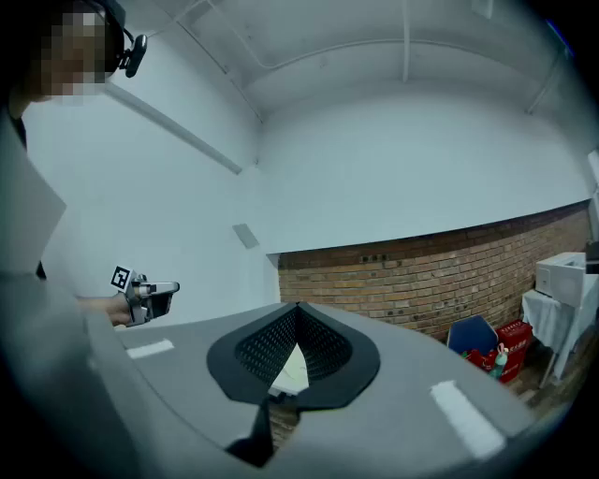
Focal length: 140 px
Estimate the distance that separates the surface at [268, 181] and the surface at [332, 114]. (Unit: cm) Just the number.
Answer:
87.8
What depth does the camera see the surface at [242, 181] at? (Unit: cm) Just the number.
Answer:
108.6
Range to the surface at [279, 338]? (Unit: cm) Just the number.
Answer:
8.2
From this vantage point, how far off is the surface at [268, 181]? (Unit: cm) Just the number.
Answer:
120.1
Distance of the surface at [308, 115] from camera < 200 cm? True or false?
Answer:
true
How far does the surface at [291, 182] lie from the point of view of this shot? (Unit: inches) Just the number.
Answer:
43.6
